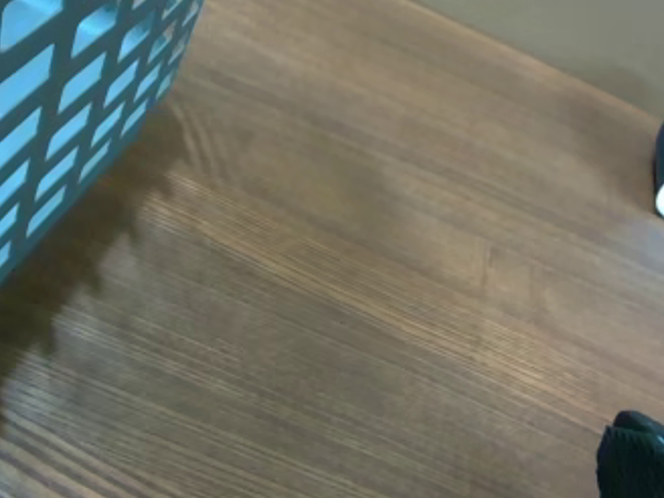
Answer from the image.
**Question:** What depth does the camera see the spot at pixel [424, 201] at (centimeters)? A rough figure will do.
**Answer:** 43

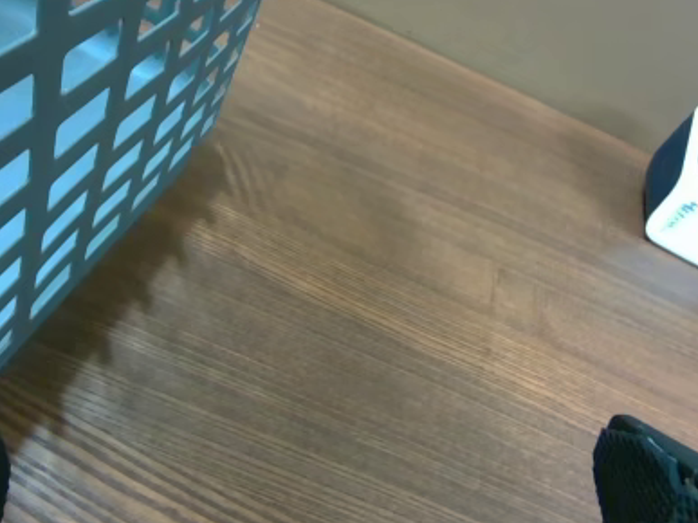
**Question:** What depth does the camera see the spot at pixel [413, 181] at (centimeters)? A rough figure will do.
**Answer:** 45

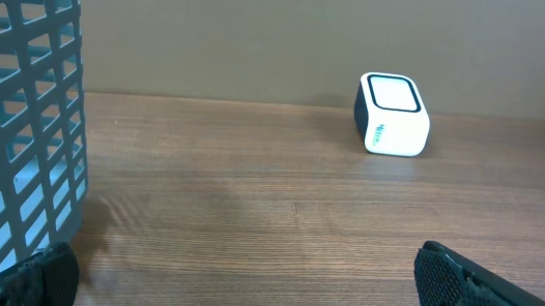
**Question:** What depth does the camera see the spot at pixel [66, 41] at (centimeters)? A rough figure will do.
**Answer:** 24

